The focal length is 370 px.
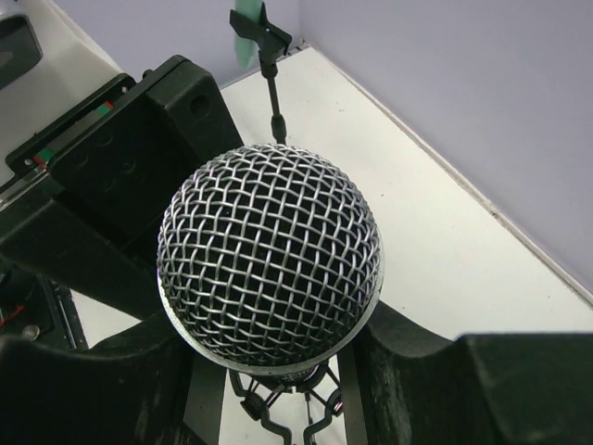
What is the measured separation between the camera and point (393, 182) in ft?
2.292

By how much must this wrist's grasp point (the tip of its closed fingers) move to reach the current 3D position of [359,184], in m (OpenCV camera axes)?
(0.122, -0.097, 0.553)

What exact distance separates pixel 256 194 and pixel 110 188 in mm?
82

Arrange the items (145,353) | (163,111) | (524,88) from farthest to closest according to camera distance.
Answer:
1. (524,88)
2. (163,111)
3. (145,353)

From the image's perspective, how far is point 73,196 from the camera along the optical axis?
12.3cm

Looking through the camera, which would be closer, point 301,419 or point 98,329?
point 301,419

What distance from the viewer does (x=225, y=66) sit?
0.874 m

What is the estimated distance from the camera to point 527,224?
2.043 ft

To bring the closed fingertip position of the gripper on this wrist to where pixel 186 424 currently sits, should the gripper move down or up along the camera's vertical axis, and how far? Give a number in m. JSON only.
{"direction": "down", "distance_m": 0.020}

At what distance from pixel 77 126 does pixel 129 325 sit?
55.9cm

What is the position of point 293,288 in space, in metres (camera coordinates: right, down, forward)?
(-0.001, 0.013, 0.072)

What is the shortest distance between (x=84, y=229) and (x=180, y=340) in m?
0.065

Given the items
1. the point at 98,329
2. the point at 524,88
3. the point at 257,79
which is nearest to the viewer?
the point at 524,88

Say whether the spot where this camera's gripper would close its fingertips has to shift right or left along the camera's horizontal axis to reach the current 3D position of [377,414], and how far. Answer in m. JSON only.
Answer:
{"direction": "right", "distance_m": 0.020}

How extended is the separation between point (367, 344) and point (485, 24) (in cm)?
57.6

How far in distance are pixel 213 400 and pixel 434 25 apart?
0.645 meters

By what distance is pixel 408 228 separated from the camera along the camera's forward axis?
649 mm

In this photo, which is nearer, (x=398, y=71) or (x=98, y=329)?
(x=98, y=329)

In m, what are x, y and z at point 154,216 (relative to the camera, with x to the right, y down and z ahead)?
(-0.061, -0.003, 0.152)

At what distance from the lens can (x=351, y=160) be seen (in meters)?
0.729

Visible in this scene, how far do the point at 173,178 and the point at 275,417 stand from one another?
0.477m

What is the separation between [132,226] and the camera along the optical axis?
146 mm

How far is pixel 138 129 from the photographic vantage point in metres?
0.128

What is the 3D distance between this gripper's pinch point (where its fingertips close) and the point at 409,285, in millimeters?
495

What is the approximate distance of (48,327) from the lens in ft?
1.985

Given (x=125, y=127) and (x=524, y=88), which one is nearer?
(x=125, y=127)

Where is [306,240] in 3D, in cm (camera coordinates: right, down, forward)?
(0.1, 0.3, 7.3)
